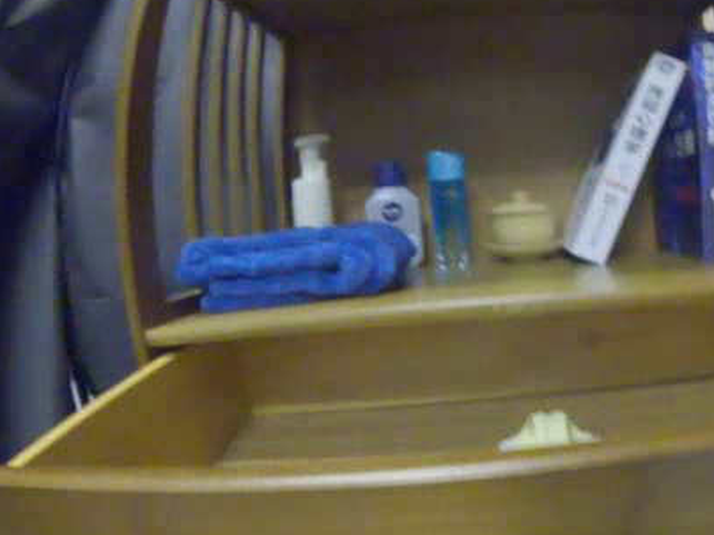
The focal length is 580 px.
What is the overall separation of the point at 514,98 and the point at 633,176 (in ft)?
0.829

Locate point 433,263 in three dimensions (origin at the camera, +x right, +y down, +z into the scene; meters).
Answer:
(0.090, -0.006, 0.688)

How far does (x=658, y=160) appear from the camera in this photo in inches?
23.77

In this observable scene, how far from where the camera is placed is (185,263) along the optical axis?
47.5 cm

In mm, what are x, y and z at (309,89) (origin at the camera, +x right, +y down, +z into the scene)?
(-84, -270, 754)

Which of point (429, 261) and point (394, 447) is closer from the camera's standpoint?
point (394, 447)

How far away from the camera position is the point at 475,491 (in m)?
0.145

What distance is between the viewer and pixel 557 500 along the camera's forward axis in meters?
0.141

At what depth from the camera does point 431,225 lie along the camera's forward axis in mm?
702

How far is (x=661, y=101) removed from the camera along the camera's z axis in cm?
48.6

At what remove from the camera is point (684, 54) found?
0.478 metres

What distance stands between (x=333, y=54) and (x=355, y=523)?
0.718m

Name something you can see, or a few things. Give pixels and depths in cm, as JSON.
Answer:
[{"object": "wooden countertop", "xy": [700, 282], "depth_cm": 35.8}, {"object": "small cream jar", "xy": [519, 225], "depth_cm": 58.8}, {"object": "folded blue towel", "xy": [289, 266], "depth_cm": 45.0}]

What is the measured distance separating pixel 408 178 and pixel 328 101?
0.165 m

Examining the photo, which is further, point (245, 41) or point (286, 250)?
point (245, 41)

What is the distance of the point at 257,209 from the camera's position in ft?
2.168

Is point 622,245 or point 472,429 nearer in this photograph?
point 472,429

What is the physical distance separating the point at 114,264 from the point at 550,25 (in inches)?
27.37
